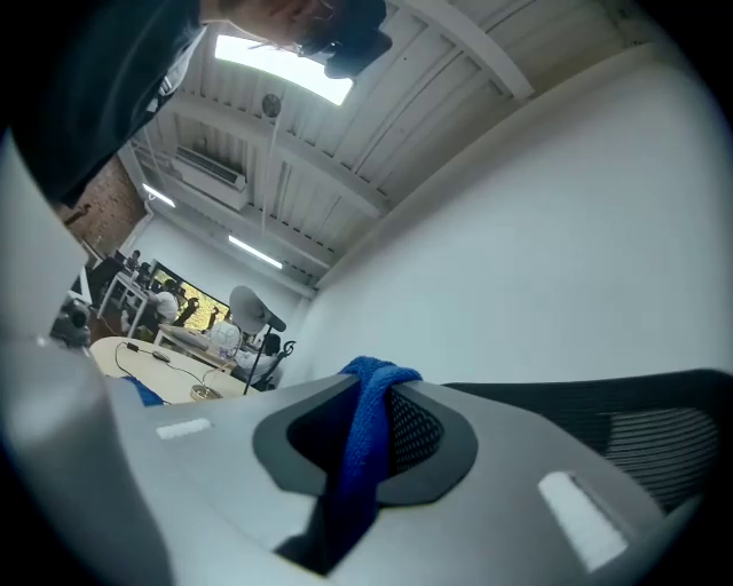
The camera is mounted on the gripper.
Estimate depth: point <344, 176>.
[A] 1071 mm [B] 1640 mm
B
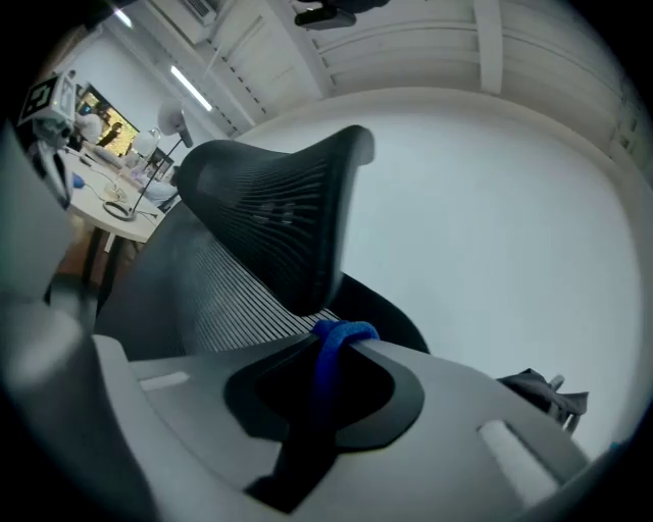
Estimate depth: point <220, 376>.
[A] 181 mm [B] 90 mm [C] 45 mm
C
